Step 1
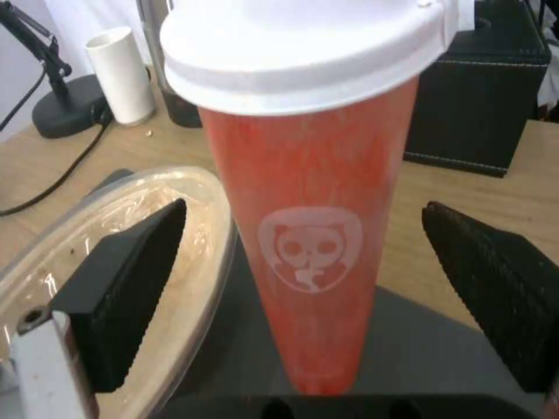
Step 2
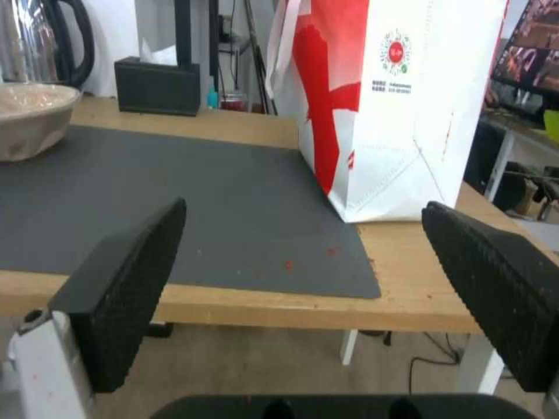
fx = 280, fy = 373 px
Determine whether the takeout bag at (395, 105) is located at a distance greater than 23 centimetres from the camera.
yep
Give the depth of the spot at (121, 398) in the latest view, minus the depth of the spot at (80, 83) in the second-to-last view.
49.6 centimetres
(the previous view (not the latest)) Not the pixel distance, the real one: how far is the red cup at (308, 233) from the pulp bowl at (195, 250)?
about 13.3 centimetres
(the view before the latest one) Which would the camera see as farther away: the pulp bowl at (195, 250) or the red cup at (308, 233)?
the pulp bowl
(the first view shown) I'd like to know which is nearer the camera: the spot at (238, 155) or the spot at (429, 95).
the spot at (238, 155)
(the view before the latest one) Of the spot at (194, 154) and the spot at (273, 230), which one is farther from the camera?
the spot at (194, 154)
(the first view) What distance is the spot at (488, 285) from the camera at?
about 8.9 centimetres
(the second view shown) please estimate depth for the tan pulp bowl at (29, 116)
about 43.8 centimetres
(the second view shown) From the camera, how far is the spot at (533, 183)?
about 175.2 centimetres
